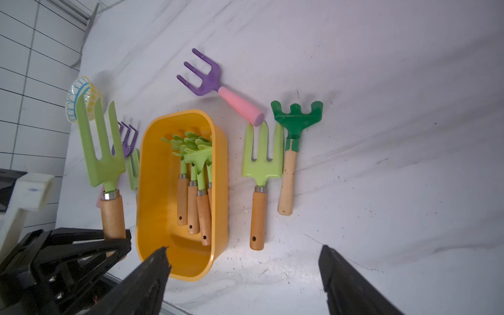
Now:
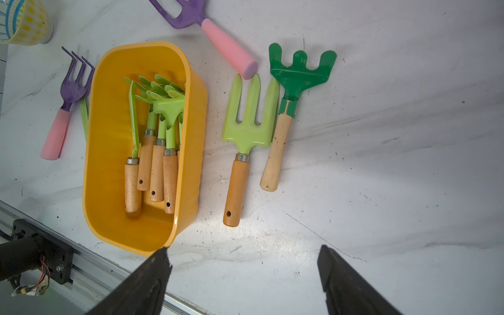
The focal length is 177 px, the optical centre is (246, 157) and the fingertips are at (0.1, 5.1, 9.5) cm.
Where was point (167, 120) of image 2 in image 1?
[196, 167]
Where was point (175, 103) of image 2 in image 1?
[202, 152]
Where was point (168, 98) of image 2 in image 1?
[196, 149]
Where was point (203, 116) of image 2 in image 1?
[225, 158]
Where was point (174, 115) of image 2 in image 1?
[202, 162]
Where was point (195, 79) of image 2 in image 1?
[218, 131]
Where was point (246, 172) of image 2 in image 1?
[265, 201]
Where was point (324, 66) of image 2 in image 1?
[316, 109]
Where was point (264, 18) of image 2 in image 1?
[265, 79]
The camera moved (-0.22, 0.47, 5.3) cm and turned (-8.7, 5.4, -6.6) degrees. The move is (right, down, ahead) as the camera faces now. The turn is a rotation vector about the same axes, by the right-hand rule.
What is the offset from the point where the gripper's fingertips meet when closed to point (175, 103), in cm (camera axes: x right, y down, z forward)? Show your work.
In image 1: (202, 152)
Lens distortion: small, but non-square pixels can throw off triangulation
Estimated depth ≈ 25.4 cm
Right of the camera ≈ -10.2 cm
Down from the camera ≈ -7.3 cm
Offset = (right, down, depth) - fingertips = (-10.2, -7.3, 25.4) - (0.1, 5.1, 9.5) = (-10.3, -12.4, 15.9) cm
Between the fingers? no
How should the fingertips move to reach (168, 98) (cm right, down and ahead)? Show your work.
In image 1: (196, 149)
Lens distortion: small, but non-square pixels can throw off triangulation
Estimated depth ≈ 25.7 cm
Right of the camera ≈ -11.3 cm
Down from the camera ≈ -8.1 cm
Offset = (right, down, depth) - fingertips = (-11.3, -8.1, 25.7) - (0.1, 5.1, 9.5) = (-11.4, -13.2, 16.2) cm
Between the fingers? no
